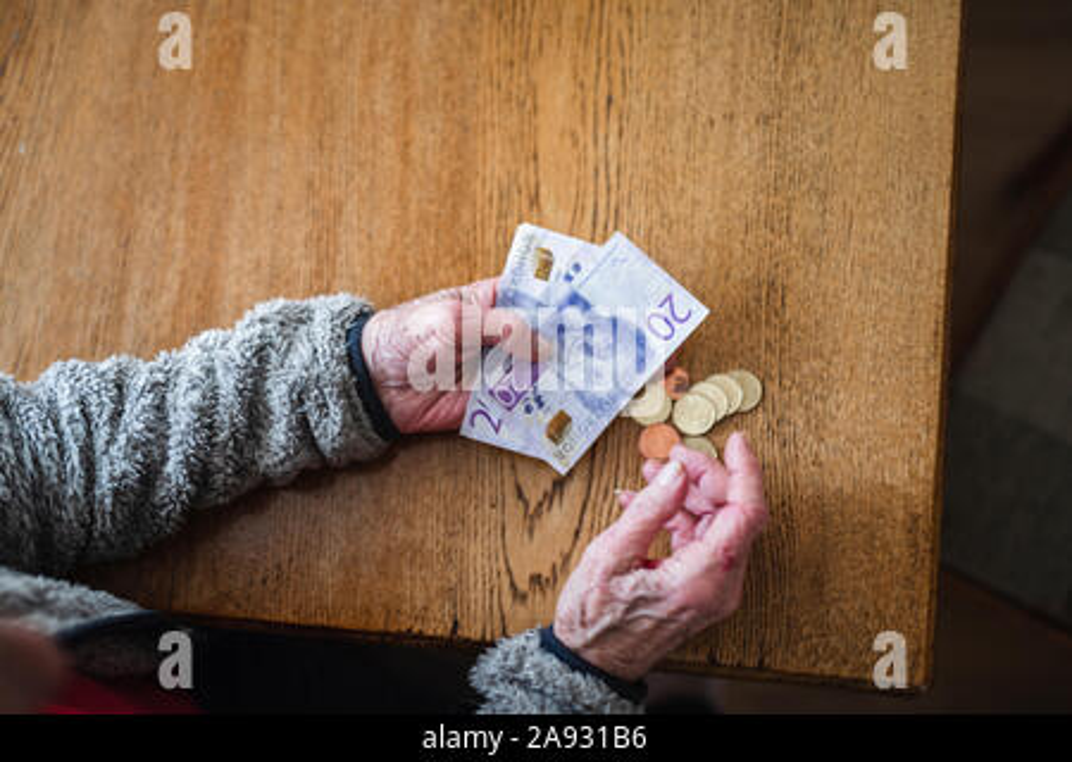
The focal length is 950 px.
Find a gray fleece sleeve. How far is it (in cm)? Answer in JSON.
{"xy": [539, 682], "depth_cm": 47.6}
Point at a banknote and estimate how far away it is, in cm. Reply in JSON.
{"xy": [584, 341], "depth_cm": 52.7}
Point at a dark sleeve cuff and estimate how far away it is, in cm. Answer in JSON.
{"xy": [368, 384], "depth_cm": 51.1}
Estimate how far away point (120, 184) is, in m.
0.571
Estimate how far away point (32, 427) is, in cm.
48.5
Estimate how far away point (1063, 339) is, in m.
0.690
